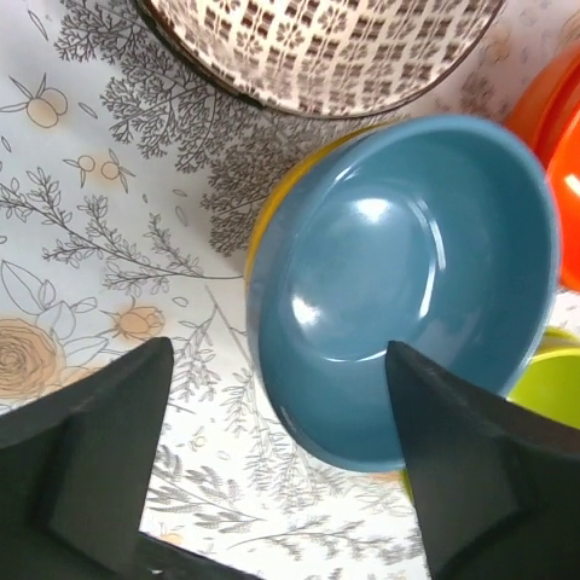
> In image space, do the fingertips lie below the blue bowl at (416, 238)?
yes
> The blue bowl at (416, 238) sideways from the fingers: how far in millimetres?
right by 53 mm
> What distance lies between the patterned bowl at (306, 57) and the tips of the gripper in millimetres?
98 mm
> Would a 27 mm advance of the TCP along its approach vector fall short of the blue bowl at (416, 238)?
yes
